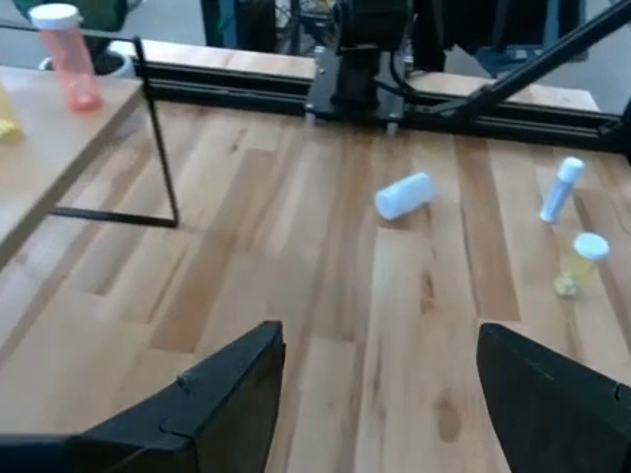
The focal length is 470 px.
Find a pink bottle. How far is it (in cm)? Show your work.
Location: (73, 73)
Edge pixels: (53, 63), (86, 49)
Apparent size = sqrt((86 - 53)**2 + (63 - 49)**2) = 36 px
Actual size ~ 2.4 cm
Depth = focal length * actual size / apparent size = 470 * 2.4 / 36 = 31.3 cm
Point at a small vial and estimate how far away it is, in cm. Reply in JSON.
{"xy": [591, 245], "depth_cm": 39.4}
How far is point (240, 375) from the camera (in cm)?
7.6
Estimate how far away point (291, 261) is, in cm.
44.4
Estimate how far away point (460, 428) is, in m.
0.340
